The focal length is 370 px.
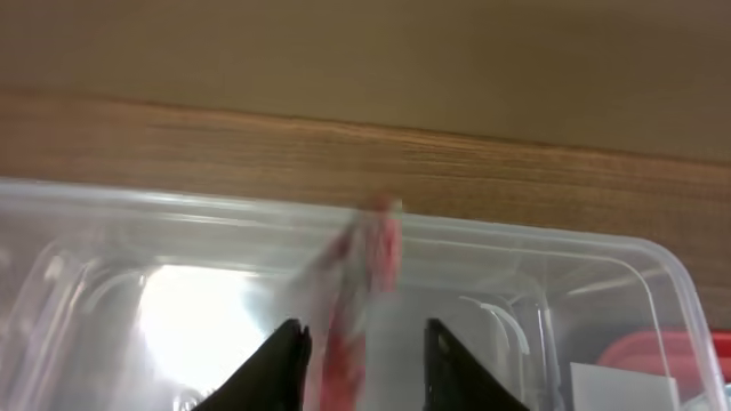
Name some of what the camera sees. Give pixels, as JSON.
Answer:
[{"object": "red snack wrapper", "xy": [360, 285]}, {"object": "clear tub", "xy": [114, 263]}]

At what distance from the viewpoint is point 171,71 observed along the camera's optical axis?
239mm

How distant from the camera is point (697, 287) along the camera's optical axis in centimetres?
24.7

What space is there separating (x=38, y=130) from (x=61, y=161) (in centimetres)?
3.5

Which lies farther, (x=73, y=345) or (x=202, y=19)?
(x=73, y=345)

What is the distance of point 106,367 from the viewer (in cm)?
21.6

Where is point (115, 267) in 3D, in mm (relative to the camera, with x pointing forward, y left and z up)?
(235, 160, -39)

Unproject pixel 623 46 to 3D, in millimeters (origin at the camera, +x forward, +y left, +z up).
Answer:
(189, -133, 83)

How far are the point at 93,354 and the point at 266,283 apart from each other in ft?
0.36

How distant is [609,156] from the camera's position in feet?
0.92

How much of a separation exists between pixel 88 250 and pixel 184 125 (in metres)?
0.11

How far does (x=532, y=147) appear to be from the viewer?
0.28 metres

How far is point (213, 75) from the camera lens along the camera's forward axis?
0.790ft

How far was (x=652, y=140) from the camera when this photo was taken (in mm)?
264

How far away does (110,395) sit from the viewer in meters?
0.21

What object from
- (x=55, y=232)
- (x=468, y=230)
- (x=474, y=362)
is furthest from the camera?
(x=55, y=232)

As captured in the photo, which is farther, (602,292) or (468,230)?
(602,292)

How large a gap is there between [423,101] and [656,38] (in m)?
0.12
